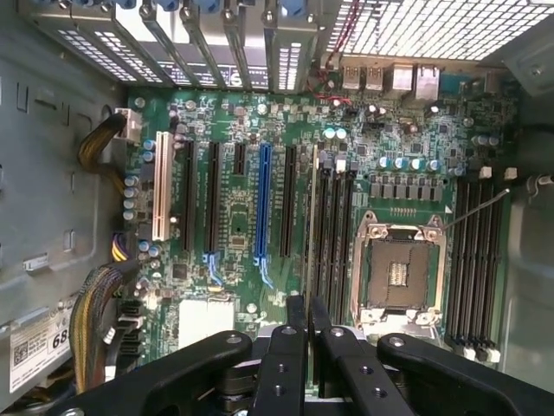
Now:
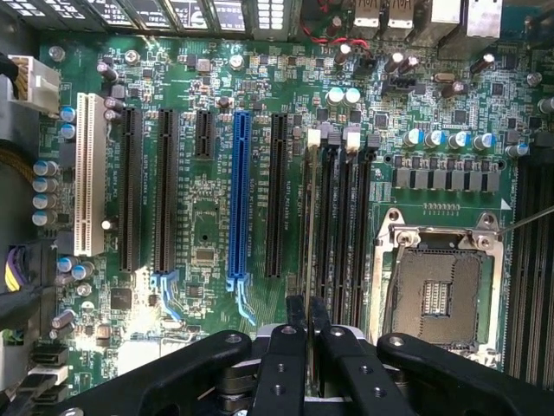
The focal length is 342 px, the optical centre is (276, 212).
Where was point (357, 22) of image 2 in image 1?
[344, 85]
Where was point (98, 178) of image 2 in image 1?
[168, 188]
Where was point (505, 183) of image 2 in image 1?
[448, 194]
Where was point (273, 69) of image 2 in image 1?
[287, 114]
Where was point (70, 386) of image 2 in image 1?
[144, 330]
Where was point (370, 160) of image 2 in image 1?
[353, 178]
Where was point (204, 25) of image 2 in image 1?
[240, 82]
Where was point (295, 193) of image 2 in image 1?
[301, 200]
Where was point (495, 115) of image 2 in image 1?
[441, 147]
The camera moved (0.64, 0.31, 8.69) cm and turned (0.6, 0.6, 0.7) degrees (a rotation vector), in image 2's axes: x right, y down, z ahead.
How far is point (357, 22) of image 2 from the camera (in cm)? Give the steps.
Match in image 1: (344, 85)
Lens distortion: small
With the camera's turn undone = (344, 85) rotated by (-0.6, -0.6, -0.7) degrees = (339, 89)
Disparity in y = 89 - 22 = 67 px
Pixels from centre = 89 - 212 = -123 px
Depth = (focal length * move down - pixels from centre * move ahead) / disparity = (342 * 0.31 - (-123) * 8.69) / 67 = (106.02 - (-1068.87)) / 67 = 1174.89 / 67 = 17.5 cm
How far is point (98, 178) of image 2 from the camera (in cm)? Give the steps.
Match in image 1: (168, 188)
Lens distortion: small
With the camera's turn undone = (168, 188) rotated by (-0.6, -0.6, -0.7) degrees = (164, 193)
Disparity in x = 164 - 98 = 66 px
Pixels from centre = 164 - 276 = -112 px
Depth = (focal length * move right - pixels from centre * move ahead) / disparity = (342 * 0.64 - (-112) * 8.69) / 66 = (218.88 - (-973.28)) / 66 = 1192.16 / 66 = 18.1 cm
